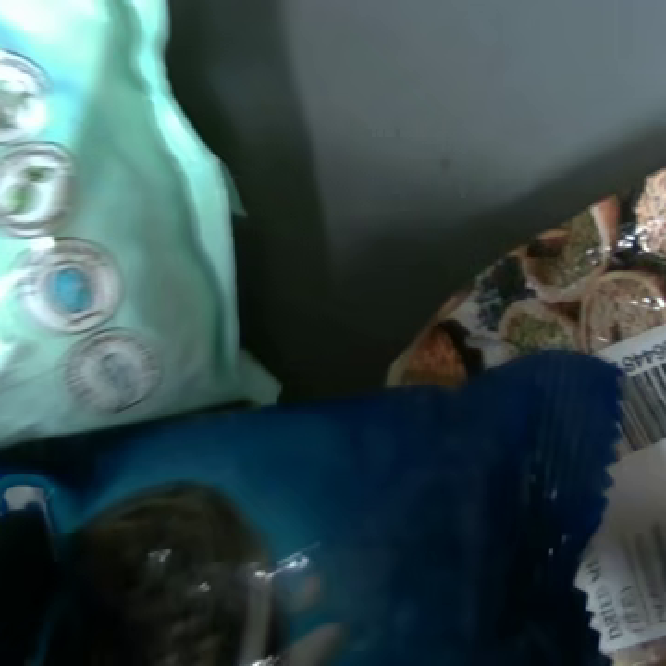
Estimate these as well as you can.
Operator: How big is the gap between the gripper tips and the blue Oreo packet? Measure in centimeters. Just the number.
Robot: 1.4
